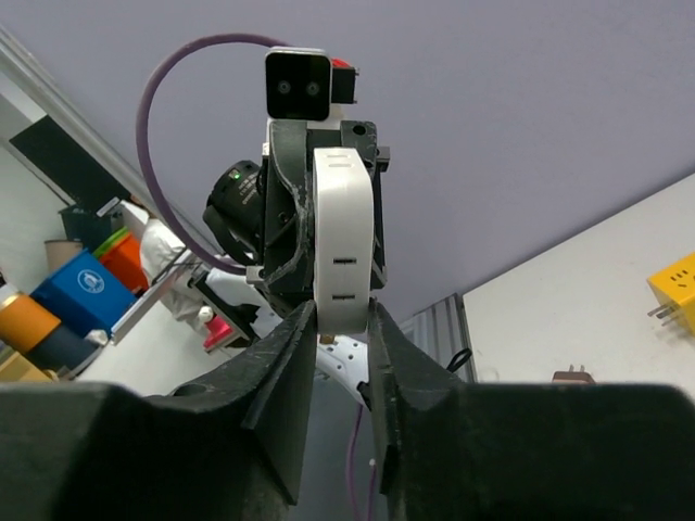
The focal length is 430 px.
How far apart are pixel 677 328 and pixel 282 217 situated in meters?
0.47

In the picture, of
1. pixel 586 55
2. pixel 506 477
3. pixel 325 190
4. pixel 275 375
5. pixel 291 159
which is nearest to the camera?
pixel 506 477

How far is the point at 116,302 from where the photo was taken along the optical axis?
2595 millimetres

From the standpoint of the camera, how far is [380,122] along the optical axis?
2.137ft

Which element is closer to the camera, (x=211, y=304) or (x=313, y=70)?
(x=313, y=70)

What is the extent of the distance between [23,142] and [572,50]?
105.9 cm

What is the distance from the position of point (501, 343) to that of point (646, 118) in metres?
0.39

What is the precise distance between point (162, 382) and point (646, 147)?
98.31 inches

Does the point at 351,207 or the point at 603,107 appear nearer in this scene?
the point at 351,207

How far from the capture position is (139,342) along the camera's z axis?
2516 millimetres

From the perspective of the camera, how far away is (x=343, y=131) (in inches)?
9.62

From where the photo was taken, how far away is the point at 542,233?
0.72 meters

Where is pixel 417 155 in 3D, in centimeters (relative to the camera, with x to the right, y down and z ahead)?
(9.7, -16.2, 67.3)

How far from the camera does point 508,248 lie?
29.06 inches

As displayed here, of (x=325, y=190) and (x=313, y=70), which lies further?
(x=313, y=70)

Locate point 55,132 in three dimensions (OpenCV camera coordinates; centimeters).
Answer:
(-63.7, -26.6, 89.6)

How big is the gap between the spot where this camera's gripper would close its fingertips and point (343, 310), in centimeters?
0.9

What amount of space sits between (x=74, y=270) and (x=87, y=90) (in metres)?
2.19

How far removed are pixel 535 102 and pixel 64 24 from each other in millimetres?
696

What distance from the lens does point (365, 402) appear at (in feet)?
1.60

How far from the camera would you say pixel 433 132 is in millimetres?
652

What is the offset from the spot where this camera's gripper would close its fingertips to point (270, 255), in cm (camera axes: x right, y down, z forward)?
(-4.0, -2.0, 7.8)

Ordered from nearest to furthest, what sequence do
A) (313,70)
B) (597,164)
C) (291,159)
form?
(291,159) → (313,70) → (597,164)

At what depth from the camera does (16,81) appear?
63.0cm

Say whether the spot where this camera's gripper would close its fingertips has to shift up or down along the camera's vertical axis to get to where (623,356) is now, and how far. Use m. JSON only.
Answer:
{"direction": "down", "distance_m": 0.095}

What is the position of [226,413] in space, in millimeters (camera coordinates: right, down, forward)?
(-20, 23, 64)

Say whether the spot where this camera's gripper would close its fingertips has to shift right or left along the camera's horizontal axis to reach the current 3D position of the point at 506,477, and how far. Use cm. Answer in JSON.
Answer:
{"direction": "right", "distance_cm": 1.7}
